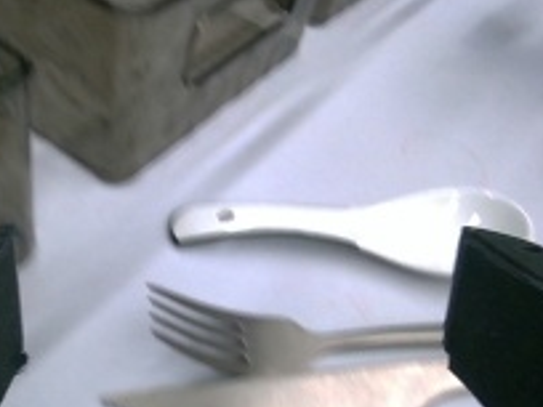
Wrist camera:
the surface at (x=533, y=352) ↔ the fork at (x=256, y=333) distance:
12 cm.
depth of the fork at (x=256, y=333):
20 cm.
the surface at (x=533, y=352) distance to camera:
8 cm.
